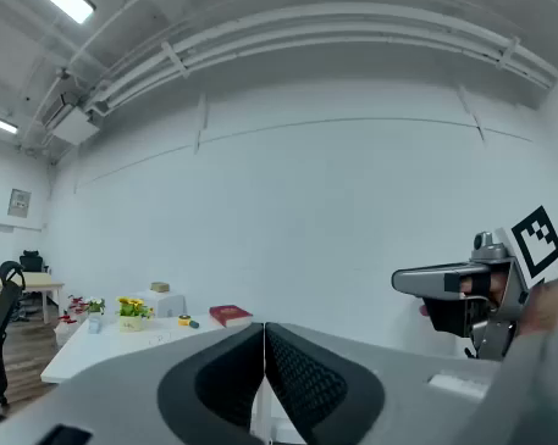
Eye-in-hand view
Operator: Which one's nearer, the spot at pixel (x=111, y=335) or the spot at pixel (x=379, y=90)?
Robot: The spot at pixel (x=111, y=335).
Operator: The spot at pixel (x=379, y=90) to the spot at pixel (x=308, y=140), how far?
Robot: Around 0.82 m.
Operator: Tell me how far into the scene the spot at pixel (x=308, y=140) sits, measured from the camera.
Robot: Around 1.35 m.
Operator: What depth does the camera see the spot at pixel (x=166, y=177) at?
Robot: Around 1.61 m.
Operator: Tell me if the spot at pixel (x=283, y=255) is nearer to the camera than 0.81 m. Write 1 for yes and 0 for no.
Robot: 0
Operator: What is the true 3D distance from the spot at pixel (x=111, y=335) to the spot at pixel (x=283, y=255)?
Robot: Around 1.08 m.
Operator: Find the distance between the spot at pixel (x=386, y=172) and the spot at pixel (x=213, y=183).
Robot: Around 1.33 m.
